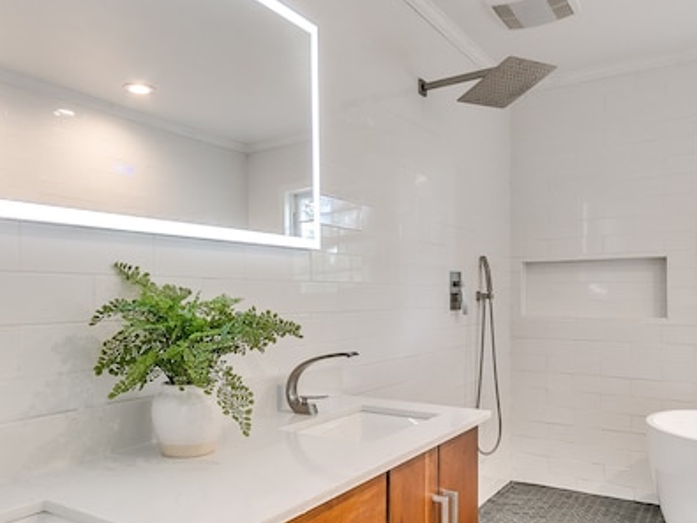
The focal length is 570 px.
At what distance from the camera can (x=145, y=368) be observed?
1.26 m

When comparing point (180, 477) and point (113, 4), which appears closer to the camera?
point (180, 477)

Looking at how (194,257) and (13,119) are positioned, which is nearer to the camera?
(13,119)

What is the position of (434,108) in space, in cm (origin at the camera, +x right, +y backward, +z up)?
(44, -292, 76)

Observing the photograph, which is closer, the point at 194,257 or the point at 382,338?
the point at 194,257

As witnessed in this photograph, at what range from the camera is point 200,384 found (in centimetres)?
130

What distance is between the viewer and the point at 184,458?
52.9 inches

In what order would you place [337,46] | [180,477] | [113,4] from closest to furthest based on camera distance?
[180,477], [113,4], [337,46]

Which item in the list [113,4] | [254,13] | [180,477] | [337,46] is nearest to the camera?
[180,477]

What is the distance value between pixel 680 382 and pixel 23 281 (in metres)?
3.24

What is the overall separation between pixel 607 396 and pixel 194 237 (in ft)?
9.06

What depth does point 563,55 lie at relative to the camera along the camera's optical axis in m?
3.35

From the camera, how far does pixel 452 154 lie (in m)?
3.07

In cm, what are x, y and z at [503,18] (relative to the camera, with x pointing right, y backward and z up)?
(78, -287, 120)

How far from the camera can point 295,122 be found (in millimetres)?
2023

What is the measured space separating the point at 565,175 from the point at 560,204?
0.59 ft

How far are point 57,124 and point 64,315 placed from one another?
0.43m

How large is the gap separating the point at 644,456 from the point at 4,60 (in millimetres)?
3480

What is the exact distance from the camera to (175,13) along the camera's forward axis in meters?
1.64

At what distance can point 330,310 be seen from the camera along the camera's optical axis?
85.1 inches

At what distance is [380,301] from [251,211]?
2.71ft

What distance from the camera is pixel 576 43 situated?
10.5 feet

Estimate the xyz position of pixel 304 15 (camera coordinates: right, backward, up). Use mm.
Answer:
(-148, -2090, 859)
